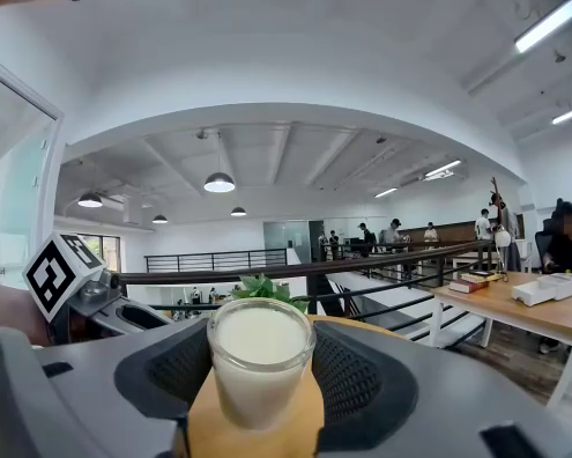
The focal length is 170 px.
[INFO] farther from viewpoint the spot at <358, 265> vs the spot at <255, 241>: The spot at <255, 241>.
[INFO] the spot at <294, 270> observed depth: 110 centimeters.
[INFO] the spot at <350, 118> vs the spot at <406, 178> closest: The spot at <350, 118>.
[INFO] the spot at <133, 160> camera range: 321 centimeters.
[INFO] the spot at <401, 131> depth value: 152 centimeters.
